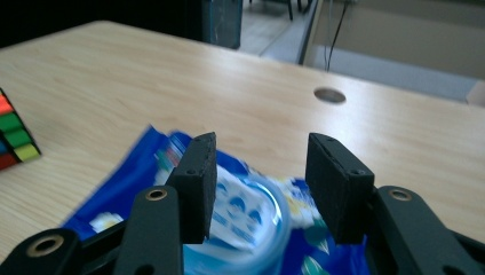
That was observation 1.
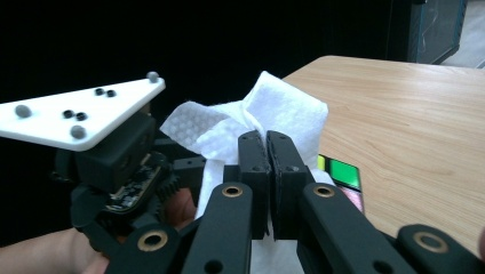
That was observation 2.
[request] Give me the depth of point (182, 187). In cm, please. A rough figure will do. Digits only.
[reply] 17
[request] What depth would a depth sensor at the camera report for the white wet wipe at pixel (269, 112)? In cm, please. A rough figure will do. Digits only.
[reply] 12
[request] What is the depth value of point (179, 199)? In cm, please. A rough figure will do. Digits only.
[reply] 17
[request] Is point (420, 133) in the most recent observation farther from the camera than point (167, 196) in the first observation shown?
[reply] yes
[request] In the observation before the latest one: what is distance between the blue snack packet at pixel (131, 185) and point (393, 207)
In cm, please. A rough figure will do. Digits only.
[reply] 17
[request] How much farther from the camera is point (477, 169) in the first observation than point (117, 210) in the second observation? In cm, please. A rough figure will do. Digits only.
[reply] 15
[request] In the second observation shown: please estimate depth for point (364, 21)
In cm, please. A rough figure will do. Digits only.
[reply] 126
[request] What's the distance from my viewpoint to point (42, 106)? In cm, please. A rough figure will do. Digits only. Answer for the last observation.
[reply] 11
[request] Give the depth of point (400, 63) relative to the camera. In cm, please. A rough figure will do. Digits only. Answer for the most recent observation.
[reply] 48
